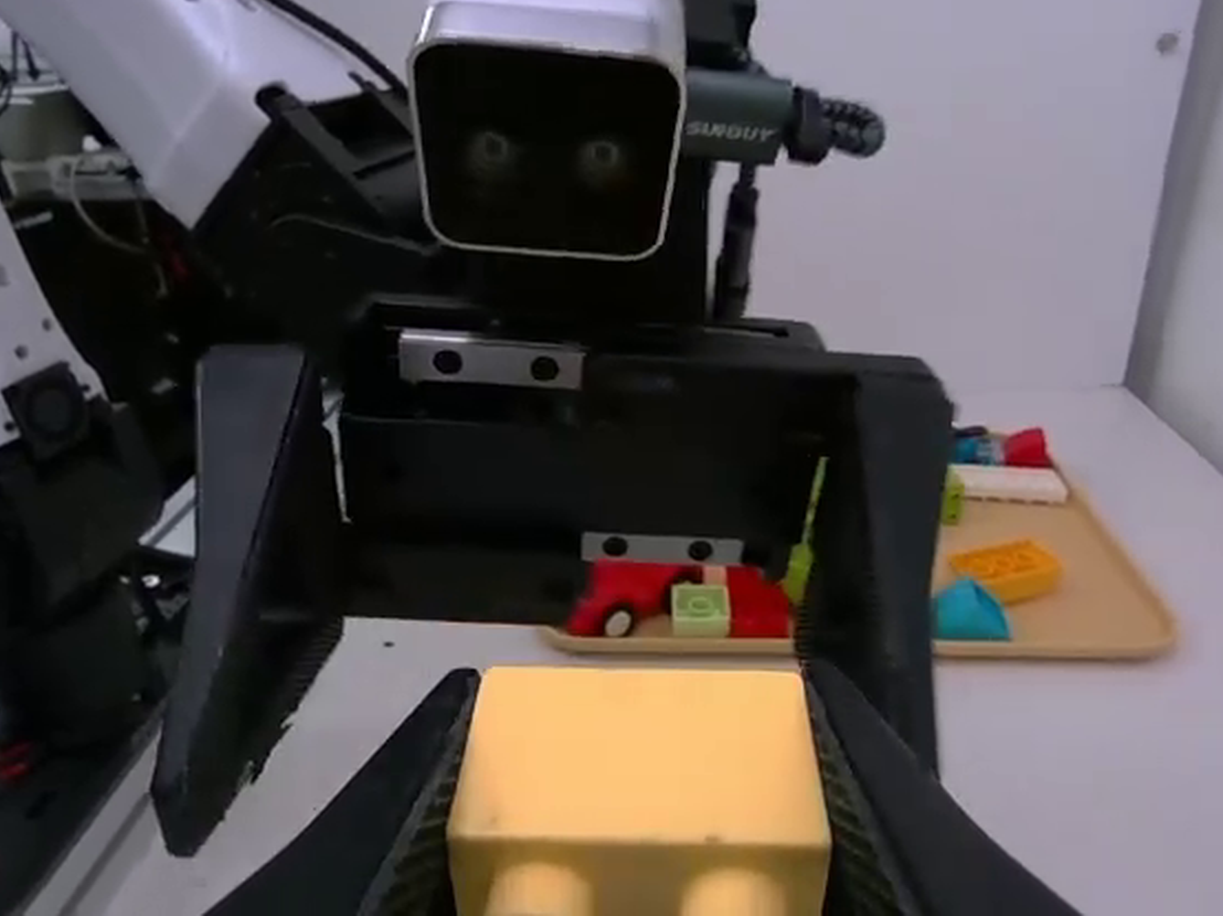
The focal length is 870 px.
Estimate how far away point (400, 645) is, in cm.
51.8
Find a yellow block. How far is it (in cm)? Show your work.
Position in the image: (621, 793)
Opposite edges: (458, 791), (820, 791)
Size in pixels = 820 − 458 = 362 px
True size ≈ 3.0 cm
Depth = focal length × true size / size in pixels = 870 × 3.0 / 362 = 7.2 cm
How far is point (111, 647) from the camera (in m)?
0.389
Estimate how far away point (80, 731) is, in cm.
38.7
